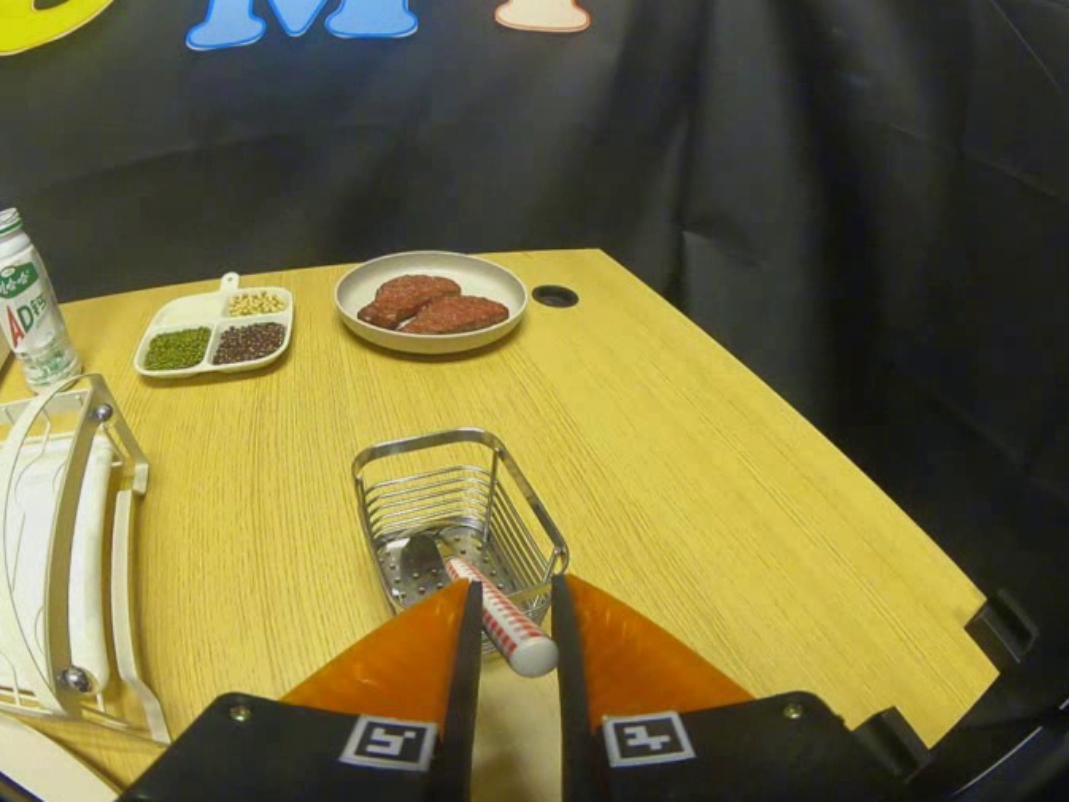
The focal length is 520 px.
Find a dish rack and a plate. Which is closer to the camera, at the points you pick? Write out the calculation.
Dish rack: at (440, 515), depth ≈ 28.0 cm
Plate: at (483, 280), depth ≈ 58.0 cm
Depths: 28.0 < 58.0
Closer: dish rack
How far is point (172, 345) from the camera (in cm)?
42.4
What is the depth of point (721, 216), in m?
0.894
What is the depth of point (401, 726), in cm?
6.7
